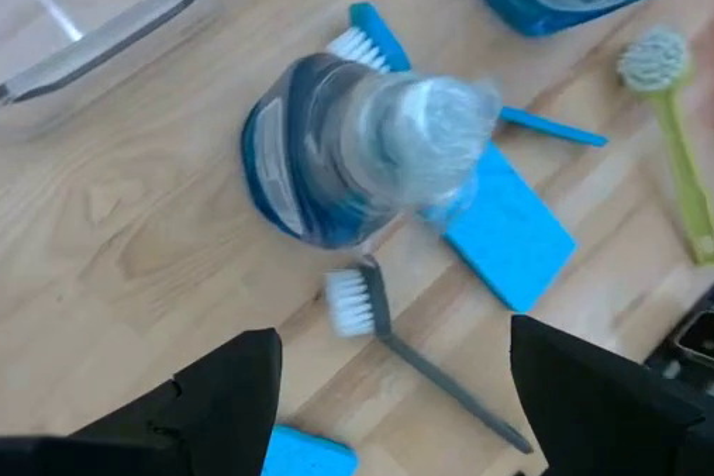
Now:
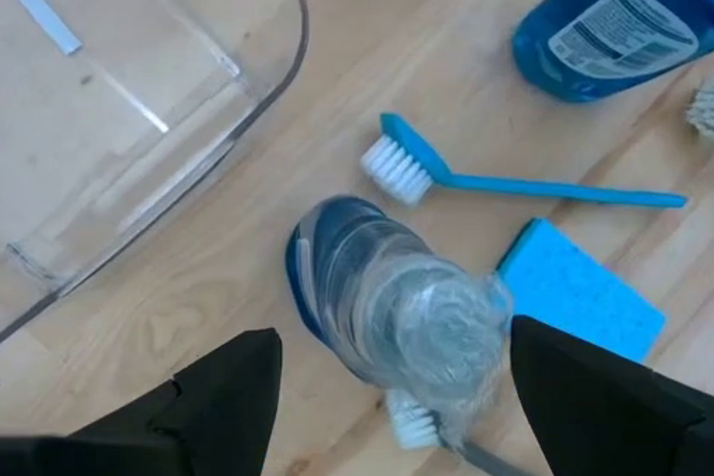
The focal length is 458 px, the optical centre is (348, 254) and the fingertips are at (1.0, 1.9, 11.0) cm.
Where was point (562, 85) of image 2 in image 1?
[520, 11]
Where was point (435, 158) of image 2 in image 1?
[400, 54]
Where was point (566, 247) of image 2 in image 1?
[505, 167]
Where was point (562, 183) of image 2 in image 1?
[509, 107]
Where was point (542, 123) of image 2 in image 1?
[497, 48]
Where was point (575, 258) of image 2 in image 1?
[510, 178]
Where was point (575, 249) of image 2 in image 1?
[511, 171]
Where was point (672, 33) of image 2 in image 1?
out of view
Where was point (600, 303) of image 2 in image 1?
[526, 224]
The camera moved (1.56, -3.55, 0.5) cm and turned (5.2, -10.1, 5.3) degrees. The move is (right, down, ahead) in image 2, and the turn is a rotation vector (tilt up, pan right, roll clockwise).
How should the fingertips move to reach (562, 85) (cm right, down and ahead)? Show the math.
Same point in image 1: (520, 11)
Lens distortion: small
With the camera's turn undone = (520, 11) rotated by (-5.2, 10.1, -5.3) degrees = (586, 26)
Disparity in y = 26 − 85 = -59 px
Pixels from centre = 26 − 254 = -228 px
Depth = (focal length × move down − pixels from centre × move ahead) / disparity = (458 × (-3.55) − (-228) × 0.5) / (-59) = (-1625.9 − (-114)) / (-59) = -1511.9 / (-59) = 25.6 cm
Right of the camera ≈ 12.1 cm
Down from the camera ≈ -9.5 cm
From the fingertips = (right, down, depth) − fingertips = (12.1, -9.5, 25.6) − (1.0, 1.9, 11.0) = (11.1, -11.4, 14.6) cm
If I closed now, would that point be between the fingertips? no
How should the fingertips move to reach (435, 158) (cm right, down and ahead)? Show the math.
Same point in image 1: (400, 54)
Lens distortion: small
With the camera's turn undone = (400, 54) rotated by (-5.2, 10.1, -5.3) degrees = (464, 89)
Disparity in y = 89 − 158 = -69 px
Pixels from centre = 89 − 254 = -165 px
Depth = (focal length × move down − pixels from centre × move ahead) / disparity = (458 × (-3.55) − (-165) × 0.5) / (-69) = (-1625.9 − (-82.5)) / (-69) = -1543.4 / (-69) = 22.4 cm
Right of the camera = (x − centre x) × depth / focal length = (435 − 348) × 22.4 / 458 = 4.3 cm
Down from the camera = (y − centre y) × depth / focal length = (158 − 254) × 22.4 / 458 = -4.7 cm
From the fingertips = (right, down, depth) − fingertips = (4.3, -4.7, 22.4) − (1.0, 1.9, 11.0) = (3.3, -6.6, 11.4) cm
If I closed now, would that point be between the fingertips? no
